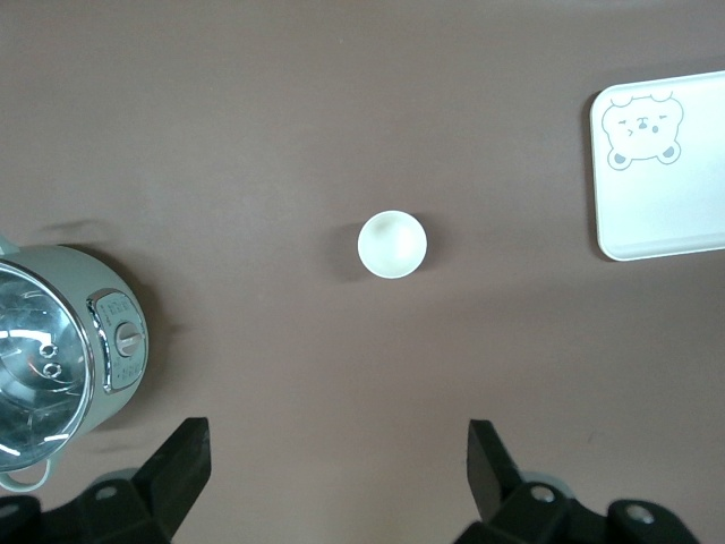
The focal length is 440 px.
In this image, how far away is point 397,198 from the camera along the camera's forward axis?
0.574 meters

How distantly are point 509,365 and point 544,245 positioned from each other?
0.553 ft

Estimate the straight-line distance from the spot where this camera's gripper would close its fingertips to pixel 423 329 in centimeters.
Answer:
43.9

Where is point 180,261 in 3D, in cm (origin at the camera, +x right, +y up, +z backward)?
(-24.9, 2.1, -58.8)

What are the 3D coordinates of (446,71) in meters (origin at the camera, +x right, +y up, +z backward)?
(0.102, 0.260, -0.554)

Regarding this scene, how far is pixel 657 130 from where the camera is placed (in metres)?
0.555

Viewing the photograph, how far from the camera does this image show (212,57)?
55.6 cm

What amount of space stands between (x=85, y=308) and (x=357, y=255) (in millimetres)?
322

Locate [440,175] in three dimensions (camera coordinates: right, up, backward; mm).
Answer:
(96, 132, -569)

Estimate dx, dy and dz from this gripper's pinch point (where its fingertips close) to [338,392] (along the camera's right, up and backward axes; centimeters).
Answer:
(-2.8, -9.8, -44.3)

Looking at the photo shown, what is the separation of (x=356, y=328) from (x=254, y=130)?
29.1cm

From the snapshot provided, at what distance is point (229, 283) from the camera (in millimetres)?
591

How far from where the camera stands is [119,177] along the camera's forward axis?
0.576 m

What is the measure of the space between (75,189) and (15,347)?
211 mm

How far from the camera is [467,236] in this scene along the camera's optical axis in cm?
57.9

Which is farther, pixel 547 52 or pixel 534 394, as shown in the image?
pixel 534 394

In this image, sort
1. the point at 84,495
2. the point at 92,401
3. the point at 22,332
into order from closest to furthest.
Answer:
the point at 84,495 < the point at 92,401 < the point at 22,332

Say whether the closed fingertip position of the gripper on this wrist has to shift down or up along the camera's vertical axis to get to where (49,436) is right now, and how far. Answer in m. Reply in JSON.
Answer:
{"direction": "down", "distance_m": 0.119}

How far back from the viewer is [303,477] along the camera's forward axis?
62.3 centimetres

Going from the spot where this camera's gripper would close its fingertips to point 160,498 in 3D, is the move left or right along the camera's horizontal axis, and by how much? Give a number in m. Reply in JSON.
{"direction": "left", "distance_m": 0.045}

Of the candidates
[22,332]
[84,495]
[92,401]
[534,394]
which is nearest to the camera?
[84,495]

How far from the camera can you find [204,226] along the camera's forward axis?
1.910 ft

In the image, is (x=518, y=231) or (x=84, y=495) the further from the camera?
(x=518, y=231)

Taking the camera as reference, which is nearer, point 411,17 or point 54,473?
point 411,17

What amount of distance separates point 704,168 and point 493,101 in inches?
11.25

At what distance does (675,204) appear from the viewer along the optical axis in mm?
566

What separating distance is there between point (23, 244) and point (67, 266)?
14.5 centimetres
